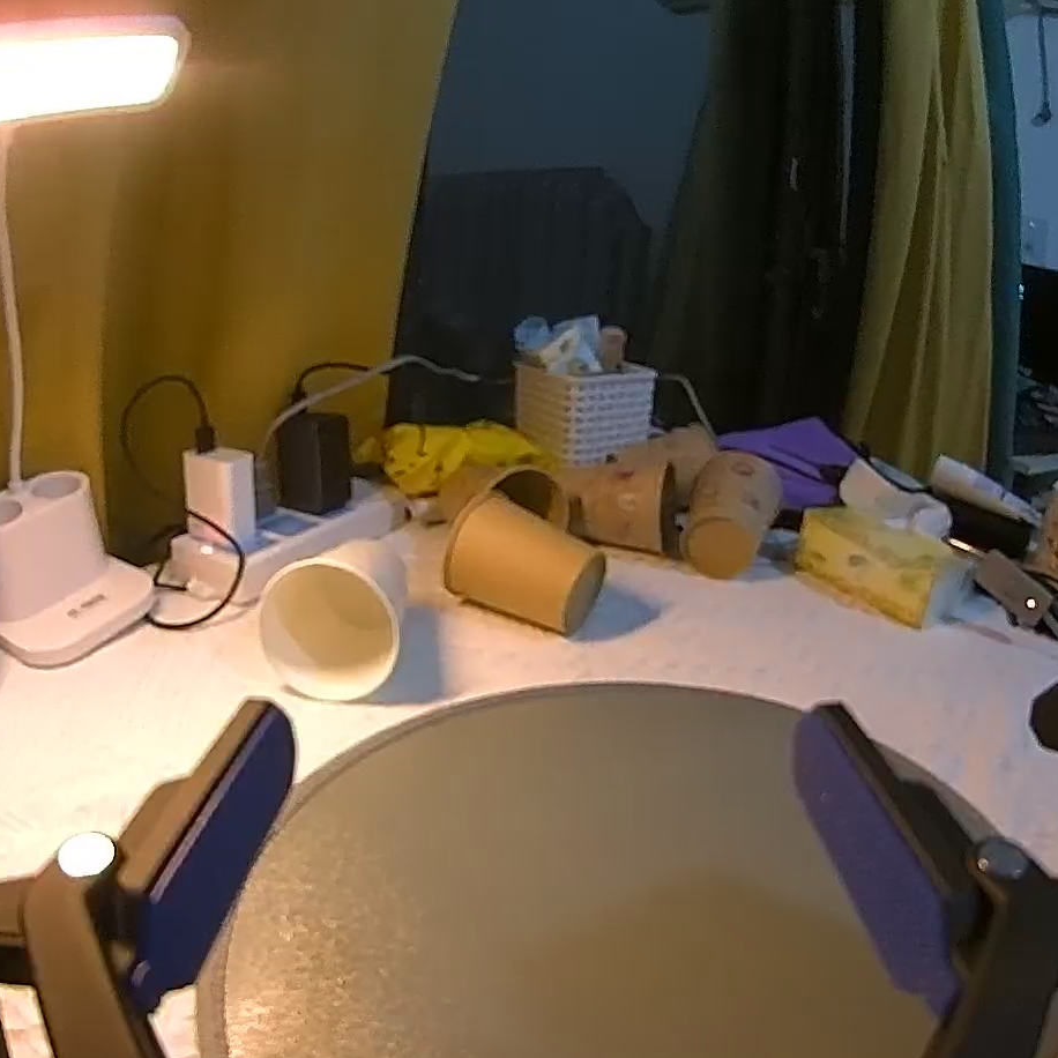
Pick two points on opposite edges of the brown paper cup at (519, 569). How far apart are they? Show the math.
Physical span: about 5.9 cm
Endpoints: (499, 611), (545, 519)
Span in the image = sqrt((545 - 499)^2 + (611 - 519)^2) = 103 px
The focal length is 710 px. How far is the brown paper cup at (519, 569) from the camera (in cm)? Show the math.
Depth = focal length * physical span / span in the image = 710 * 5.9 / 103 = 40.7 cm
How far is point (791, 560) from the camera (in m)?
0.522
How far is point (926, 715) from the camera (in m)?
0.334
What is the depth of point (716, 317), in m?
1.220
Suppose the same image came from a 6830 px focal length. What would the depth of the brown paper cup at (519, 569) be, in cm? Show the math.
Depth = focal length * physical span / span in the image = 6830 * 5.9 / 103 = 391.2 cm
